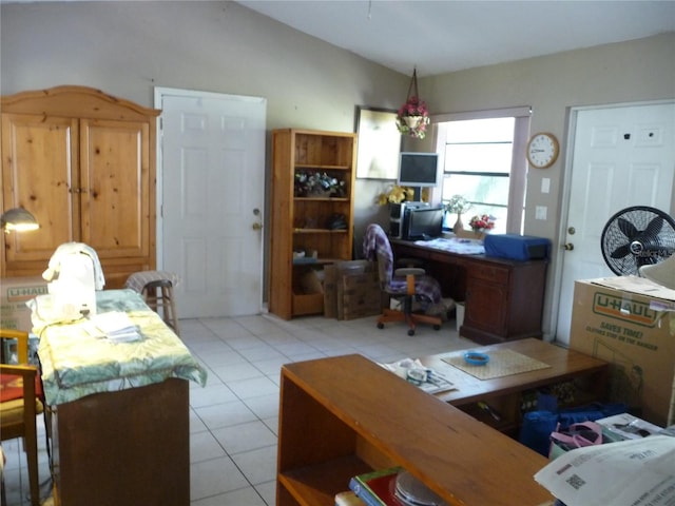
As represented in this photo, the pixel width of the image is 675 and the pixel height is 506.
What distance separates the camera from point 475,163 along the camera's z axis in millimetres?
5699

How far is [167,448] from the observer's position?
221cm

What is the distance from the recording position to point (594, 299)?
115 inches

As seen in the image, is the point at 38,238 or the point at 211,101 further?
the point at 211,101

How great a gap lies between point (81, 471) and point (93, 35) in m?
3.65

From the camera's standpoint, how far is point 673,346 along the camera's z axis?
262 cm

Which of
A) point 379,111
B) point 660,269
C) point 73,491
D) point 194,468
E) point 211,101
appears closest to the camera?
point 660,269

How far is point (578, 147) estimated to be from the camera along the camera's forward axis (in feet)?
15.3

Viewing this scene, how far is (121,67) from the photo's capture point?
15.2 feet

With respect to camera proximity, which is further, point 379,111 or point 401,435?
point 379,111

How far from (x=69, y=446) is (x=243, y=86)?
3.85m

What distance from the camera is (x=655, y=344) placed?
8.79 feet

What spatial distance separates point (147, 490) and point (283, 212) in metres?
3.36

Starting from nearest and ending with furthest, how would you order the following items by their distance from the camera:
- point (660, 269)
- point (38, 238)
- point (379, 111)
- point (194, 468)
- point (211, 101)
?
point (660, 269)
point (194, 468)
point (38, 238)
point (211, 101)
point (379, 111)

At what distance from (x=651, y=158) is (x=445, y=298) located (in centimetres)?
226

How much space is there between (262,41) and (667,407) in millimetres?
4325

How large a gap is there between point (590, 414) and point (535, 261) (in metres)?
2.36

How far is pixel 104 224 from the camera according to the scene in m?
3.99

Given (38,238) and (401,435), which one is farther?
(38,238)

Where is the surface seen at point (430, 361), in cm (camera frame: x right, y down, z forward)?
(46, 53, 275)

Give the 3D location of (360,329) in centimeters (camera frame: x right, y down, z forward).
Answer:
(21, 70, 518)

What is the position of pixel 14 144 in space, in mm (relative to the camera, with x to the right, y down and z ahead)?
(-2110, -705, 3682)

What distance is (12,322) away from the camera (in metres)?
3.43
